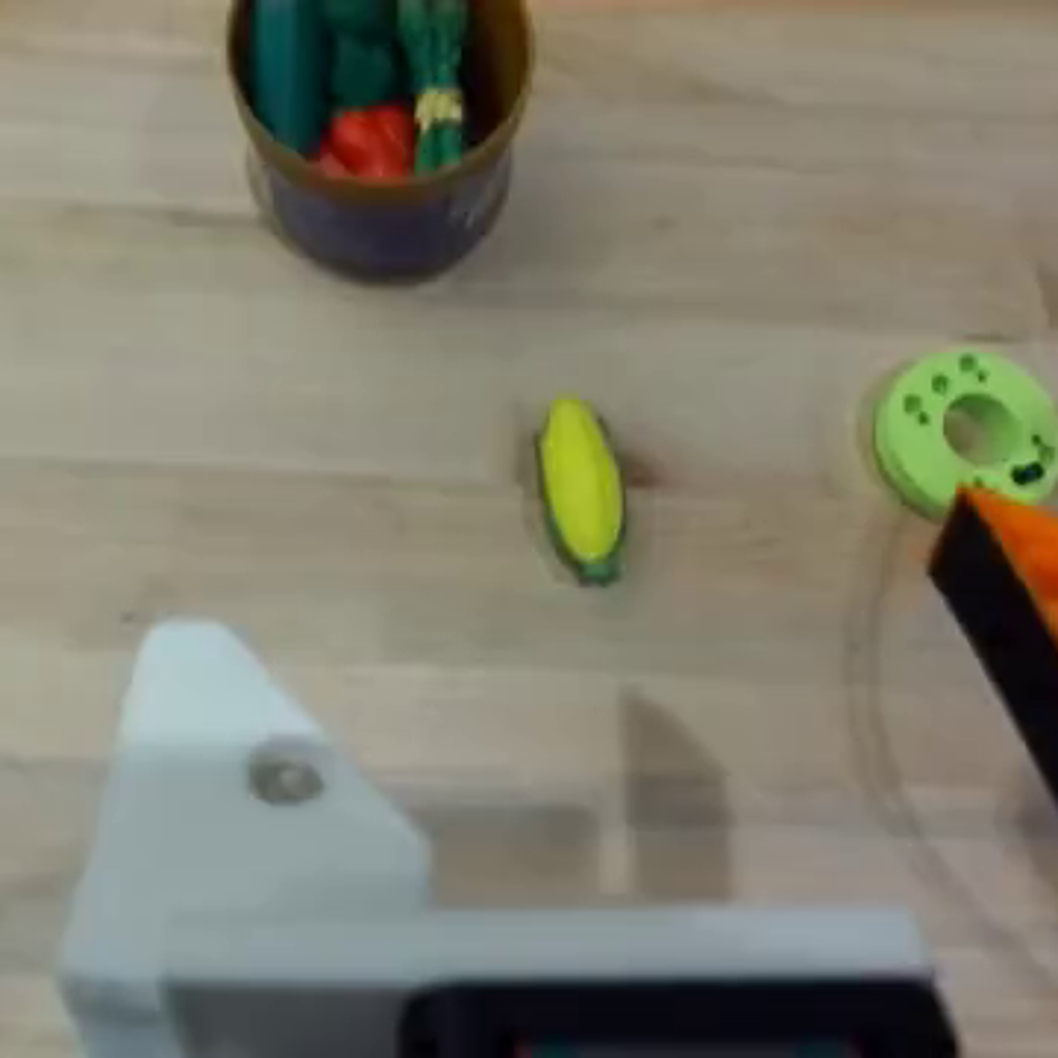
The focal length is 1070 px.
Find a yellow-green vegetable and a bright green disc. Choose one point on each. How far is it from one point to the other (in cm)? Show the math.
Yellow-green vegetable: pixel (583, 486), depth ~ 50.4 cm
Bright green disc: pixel (968, 430), depth ~ 57.7 cm
Difference across the image ~ 22.1 cm
Depth difference = 57.7 - 50.4 = 7.3 cm
Straight-line distance = sqrt(difference across the image**2 + depth difference**2) = sqrt(22.1**2 + 7.3**2) = 23.3 cm
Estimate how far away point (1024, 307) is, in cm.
63.0
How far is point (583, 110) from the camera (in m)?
0.674
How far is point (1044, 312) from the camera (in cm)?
63.0
